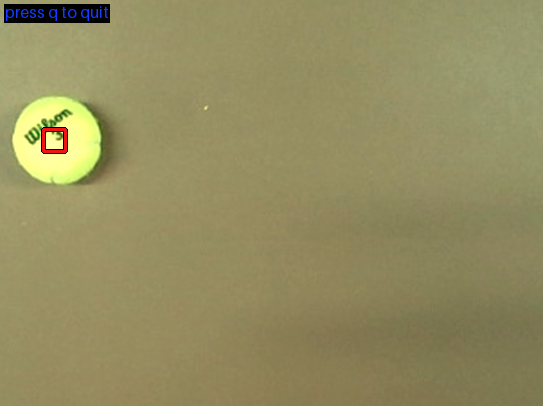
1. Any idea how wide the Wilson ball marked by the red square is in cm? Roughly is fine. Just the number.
7
